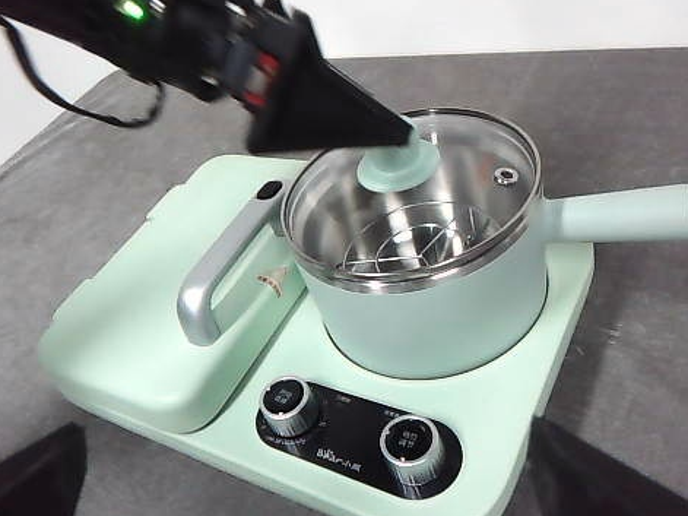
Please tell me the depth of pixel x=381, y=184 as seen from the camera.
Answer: 38.5 centimeters
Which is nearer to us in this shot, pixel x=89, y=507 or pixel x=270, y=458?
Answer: pixel x=270, y=458
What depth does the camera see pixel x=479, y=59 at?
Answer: 78.5 centimeters
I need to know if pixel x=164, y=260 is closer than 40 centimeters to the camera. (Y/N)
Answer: N
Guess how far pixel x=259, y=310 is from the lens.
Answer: 45.7 centimeters
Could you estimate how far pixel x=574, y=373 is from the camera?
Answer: 44.9 centimeters
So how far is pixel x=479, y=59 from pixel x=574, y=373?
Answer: 45.5 centimeters
